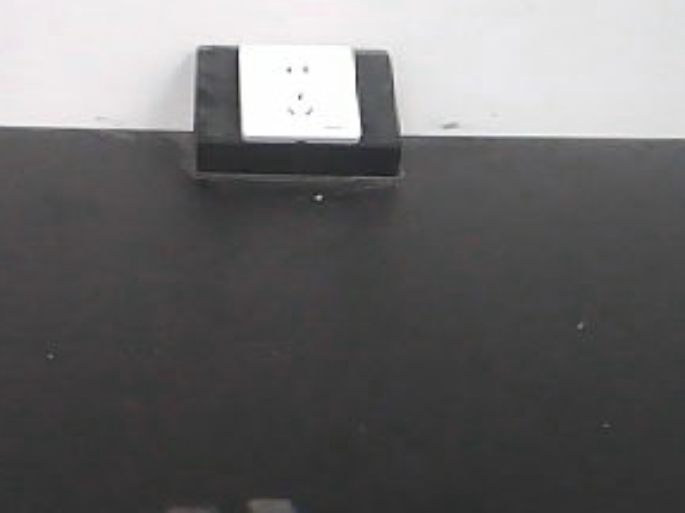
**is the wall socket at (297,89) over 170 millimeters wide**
No

